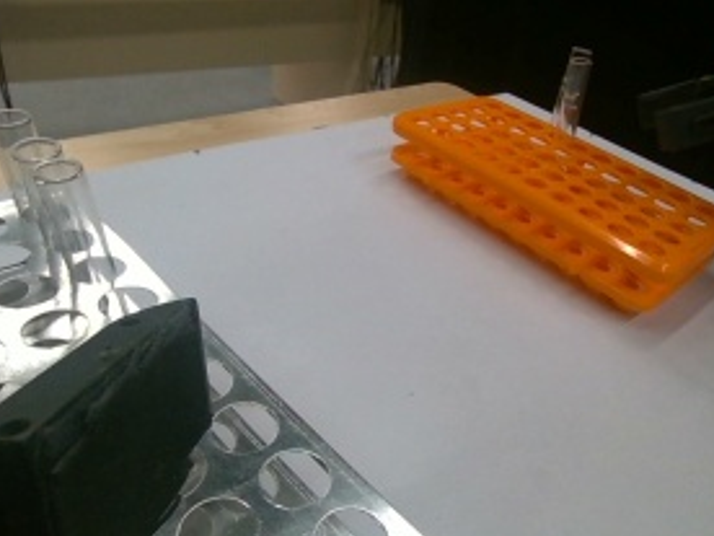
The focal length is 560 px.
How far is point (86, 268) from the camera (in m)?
0.203
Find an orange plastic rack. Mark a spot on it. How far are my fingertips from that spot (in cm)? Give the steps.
Where the fingertips would meet: at (472, 345), depth: about 11.4 cm
Orange plastic rack: at (604, 221), depth: about 35.7 cm
Ahead = object depth - fingertip depth = 35.7 - 11.4 = 24.3 cm
Right of the fingertips: about 10.5 cm
Down from the fingertips: about -6.3 cm
Distance = sqrt(ahead^2 + right^2 + down^2) = sqrt(24.3^2 + 10.5^2 + (-6.3)^2) = 27.2 cm
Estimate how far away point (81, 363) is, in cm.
6.9
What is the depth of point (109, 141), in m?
0.468
